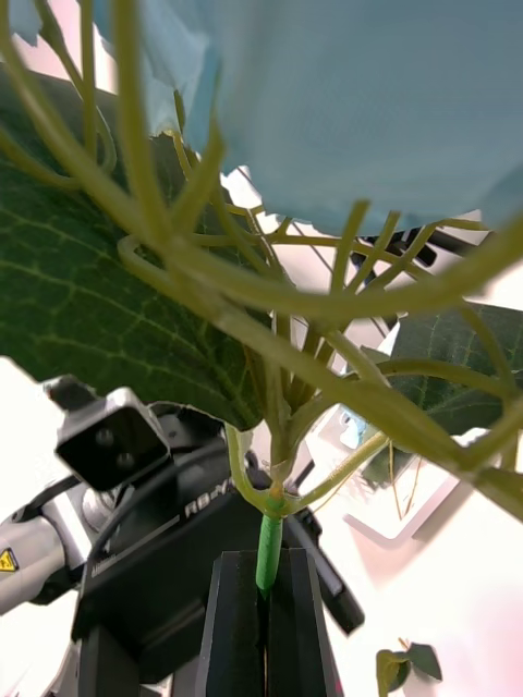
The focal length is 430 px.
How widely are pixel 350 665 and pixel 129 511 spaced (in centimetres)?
56.9

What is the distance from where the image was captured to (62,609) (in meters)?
2.653

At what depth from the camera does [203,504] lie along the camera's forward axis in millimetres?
202

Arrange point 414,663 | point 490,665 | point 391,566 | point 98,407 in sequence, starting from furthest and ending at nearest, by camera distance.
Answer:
point 391,566
point 414,663
point 490,665
point 98,407

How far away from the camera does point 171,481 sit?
22.5 centimetres

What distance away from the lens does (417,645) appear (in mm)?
525

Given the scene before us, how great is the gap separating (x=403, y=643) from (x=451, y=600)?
0.089 meters

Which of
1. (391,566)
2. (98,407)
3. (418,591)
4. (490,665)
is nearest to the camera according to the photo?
(98,407)

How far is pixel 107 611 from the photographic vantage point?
19.3 centimetres

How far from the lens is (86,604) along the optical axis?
7.52 inches

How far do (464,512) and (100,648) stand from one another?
542 mm

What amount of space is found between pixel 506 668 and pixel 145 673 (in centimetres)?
42.8

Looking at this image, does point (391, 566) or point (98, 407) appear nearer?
point (98, 407)

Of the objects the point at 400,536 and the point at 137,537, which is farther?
the point at 400,536

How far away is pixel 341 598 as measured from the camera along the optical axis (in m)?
0.154

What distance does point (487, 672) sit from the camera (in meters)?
0.449

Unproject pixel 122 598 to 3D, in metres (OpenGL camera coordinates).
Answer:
(-0.061, -0.113, -0.193)

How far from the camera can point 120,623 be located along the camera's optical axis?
0.641 feet

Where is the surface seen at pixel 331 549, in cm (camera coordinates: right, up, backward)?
(14.0, -36.9, -78.7)

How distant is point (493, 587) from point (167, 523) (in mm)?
472

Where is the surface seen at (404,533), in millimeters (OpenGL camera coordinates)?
(214, -264, -613)

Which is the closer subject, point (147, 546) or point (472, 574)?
point (147, 546)

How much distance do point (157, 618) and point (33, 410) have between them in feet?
7.608
